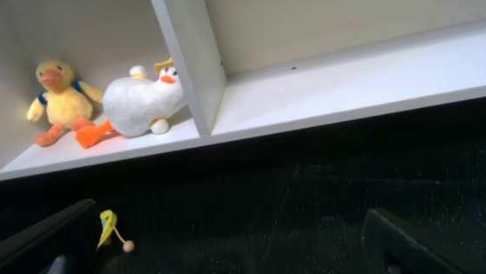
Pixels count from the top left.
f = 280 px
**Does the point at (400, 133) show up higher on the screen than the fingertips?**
Yes.

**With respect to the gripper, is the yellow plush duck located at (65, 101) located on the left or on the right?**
left

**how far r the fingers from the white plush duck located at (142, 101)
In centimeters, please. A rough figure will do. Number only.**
27

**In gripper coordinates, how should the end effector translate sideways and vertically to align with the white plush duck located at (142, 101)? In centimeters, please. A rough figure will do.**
left by 12; down by 7

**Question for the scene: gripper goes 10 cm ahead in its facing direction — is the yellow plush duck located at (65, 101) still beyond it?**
Yes.

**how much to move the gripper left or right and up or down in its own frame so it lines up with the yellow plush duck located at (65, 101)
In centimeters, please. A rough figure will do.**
left by 27; down by 10

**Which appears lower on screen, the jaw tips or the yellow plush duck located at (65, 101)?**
The jaw tips.

